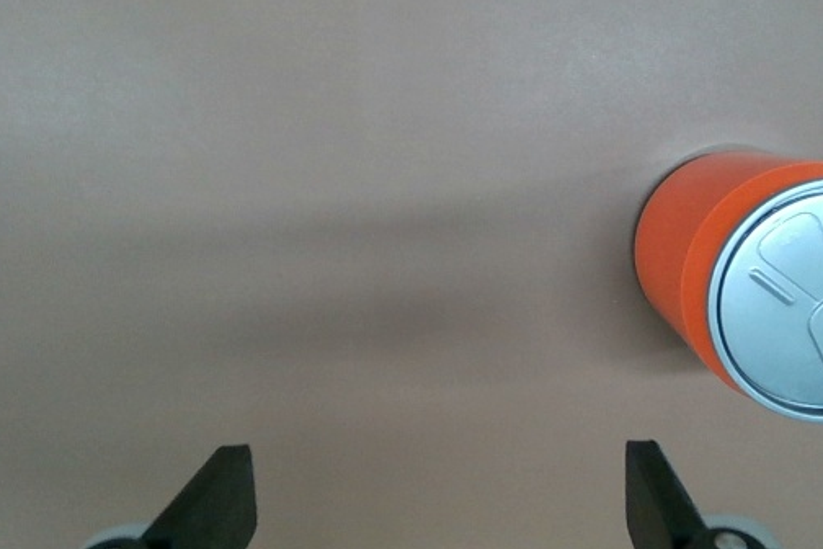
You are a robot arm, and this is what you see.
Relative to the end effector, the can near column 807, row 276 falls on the right.
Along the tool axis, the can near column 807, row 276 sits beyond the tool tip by 10 inches.
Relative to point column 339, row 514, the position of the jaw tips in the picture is higher.
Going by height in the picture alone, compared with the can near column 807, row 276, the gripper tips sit lower.
